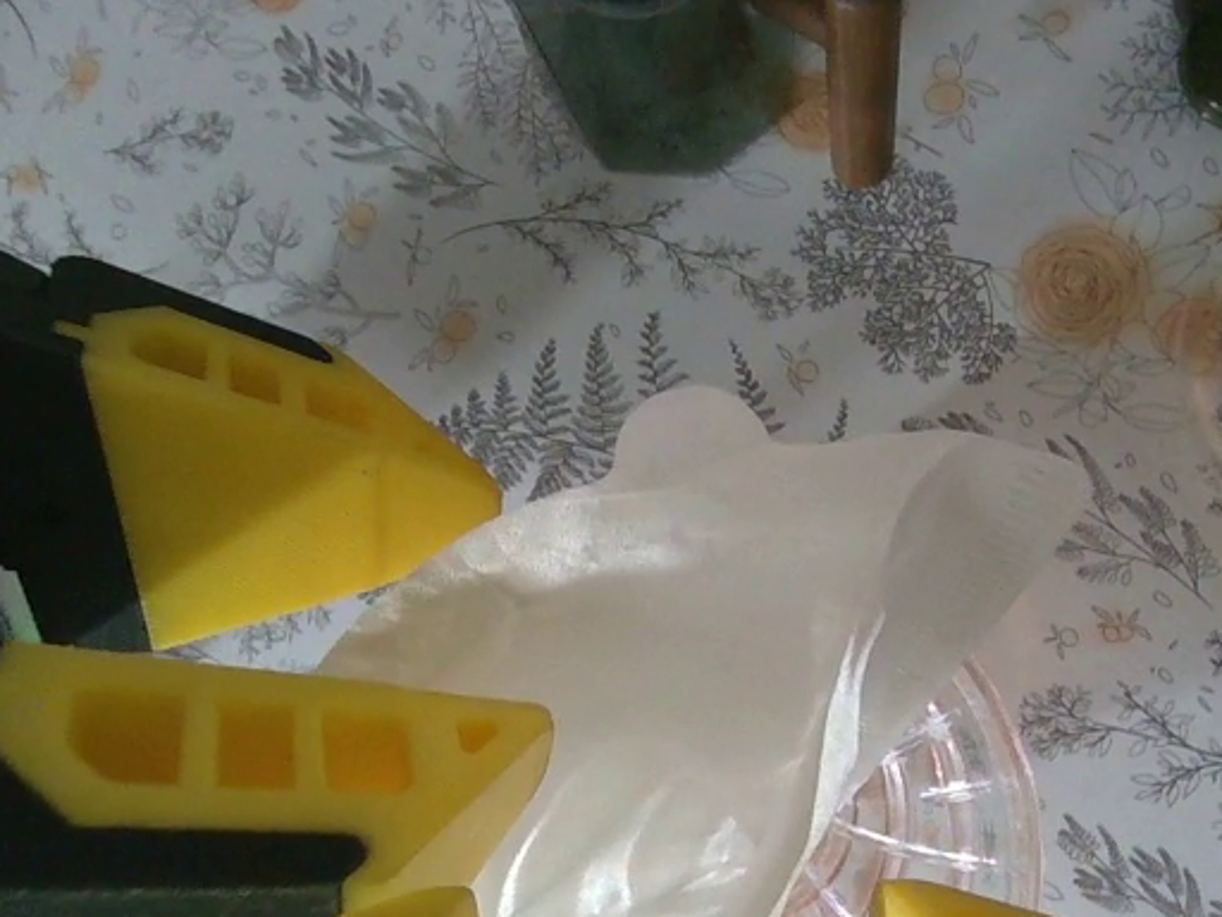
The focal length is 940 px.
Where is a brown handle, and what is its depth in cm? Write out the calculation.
Position in the image: (850, 89)
Edges: (829, 94), (896, 94)
Apparent size = 896 - 829 = 67 px
Physical size ≈ 1.8 cm
Depth = focal length · physical size / apparent size = 940 · 1.8 / 67 = 25.3 cm
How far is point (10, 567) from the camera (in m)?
0.136
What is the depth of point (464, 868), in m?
0.107
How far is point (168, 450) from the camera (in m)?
0.129
